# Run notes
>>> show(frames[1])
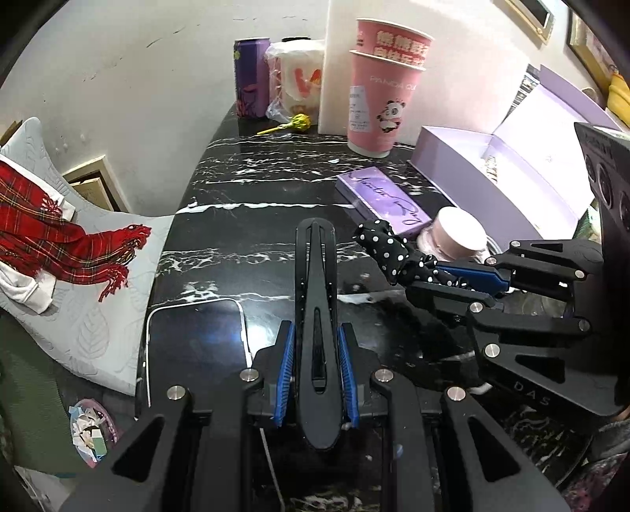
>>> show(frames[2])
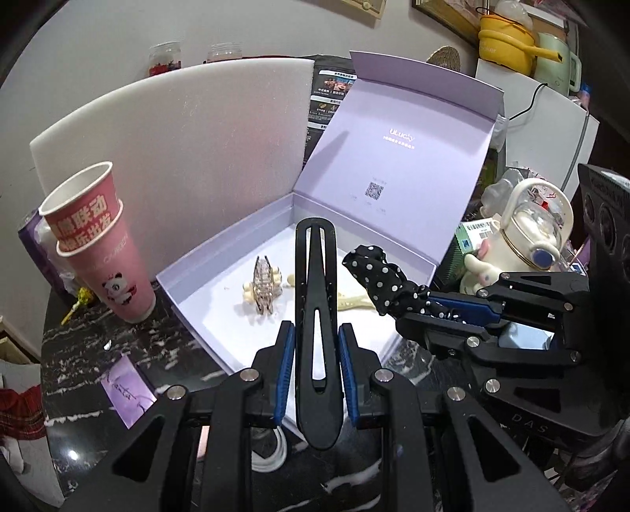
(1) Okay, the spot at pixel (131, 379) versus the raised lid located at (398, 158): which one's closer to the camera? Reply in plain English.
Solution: Looks like the spot at pixel (131, 379).
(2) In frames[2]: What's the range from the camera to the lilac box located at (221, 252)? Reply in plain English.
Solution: It's roughly 280 millimetres from the lens.
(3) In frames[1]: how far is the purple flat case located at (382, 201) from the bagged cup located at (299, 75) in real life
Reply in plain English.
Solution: Just about 229 millimetres.
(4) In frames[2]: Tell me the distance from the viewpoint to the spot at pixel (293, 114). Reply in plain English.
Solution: I'd say 254 millimetres.
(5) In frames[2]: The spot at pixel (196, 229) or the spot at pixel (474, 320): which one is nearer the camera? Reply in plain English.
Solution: That would be the spot at pixel (474, 320).
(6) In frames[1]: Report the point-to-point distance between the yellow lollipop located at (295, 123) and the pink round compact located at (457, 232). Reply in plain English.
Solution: The distance is about 256 millimetres.
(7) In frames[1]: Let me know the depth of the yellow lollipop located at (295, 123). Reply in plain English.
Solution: About 296 millimetres.
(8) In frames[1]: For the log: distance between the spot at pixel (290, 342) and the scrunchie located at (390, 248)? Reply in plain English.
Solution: Approximately 78 millimetres.
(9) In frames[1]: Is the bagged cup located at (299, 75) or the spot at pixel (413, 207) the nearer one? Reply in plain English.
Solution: The spot at pixel (413, 207), by the look of it.
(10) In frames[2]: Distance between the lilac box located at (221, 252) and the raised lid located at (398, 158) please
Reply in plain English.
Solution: Estimated: 252 millimetres.
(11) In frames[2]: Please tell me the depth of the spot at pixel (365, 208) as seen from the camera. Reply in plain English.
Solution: Close to 292 millimetres.
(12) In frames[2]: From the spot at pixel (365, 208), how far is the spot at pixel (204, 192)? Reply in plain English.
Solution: 198 millimetres
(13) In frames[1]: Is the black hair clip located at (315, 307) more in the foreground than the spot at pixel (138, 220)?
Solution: Yes.
